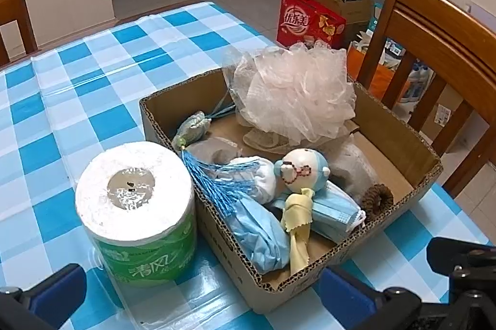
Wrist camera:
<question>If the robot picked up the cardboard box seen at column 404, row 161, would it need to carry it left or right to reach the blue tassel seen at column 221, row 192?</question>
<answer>Left</answer>
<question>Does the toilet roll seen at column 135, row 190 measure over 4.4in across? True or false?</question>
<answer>False</answer>
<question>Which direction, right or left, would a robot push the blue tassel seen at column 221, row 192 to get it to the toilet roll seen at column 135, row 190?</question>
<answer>Left</answer>
